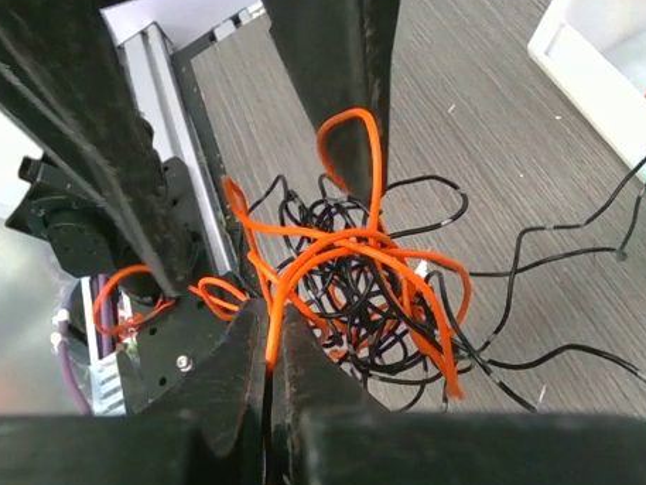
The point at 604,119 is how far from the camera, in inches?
13.3 inches

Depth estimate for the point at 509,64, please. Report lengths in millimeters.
422 millimeters

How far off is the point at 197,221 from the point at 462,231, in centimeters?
19.8 centimeters

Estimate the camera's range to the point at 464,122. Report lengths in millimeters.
414 millimeters

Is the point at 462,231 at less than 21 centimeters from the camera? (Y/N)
N

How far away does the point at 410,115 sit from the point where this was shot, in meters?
0.435 meters

